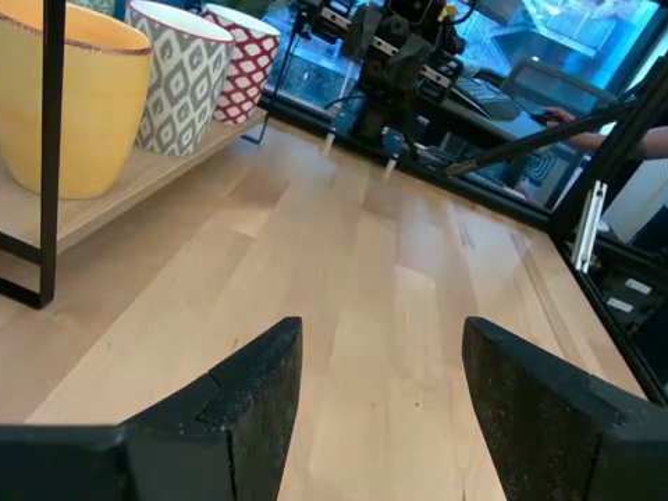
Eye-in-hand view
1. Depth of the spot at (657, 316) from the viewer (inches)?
35.4in or so.
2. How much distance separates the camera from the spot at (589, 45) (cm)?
Approximately 278.7cm.
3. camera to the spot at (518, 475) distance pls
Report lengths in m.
The spot at (518, 475) sits about 0.078m away.
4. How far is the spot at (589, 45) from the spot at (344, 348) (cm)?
They're about 321.8cm apart.
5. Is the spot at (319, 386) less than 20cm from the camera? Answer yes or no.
no
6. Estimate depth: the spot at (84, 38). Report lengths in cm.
About 28.7cm.
